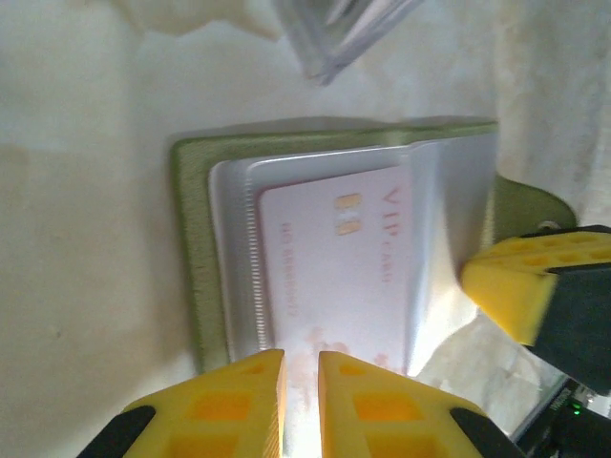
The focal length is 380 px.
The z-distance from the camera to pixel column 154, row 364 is 9.5 cm.
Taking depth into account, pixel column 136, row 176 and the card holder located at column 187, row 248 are 2.1 cm apart.
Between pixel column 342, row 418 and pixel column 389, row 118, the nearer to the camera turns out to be pixel column 342, row 418.
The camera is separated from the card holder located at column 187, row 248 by 9.2 cm.
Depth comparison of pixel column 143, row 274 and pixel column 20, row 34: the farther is pixel column 143, row 274.
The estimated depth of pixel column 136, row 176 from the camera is 8.3 cm.
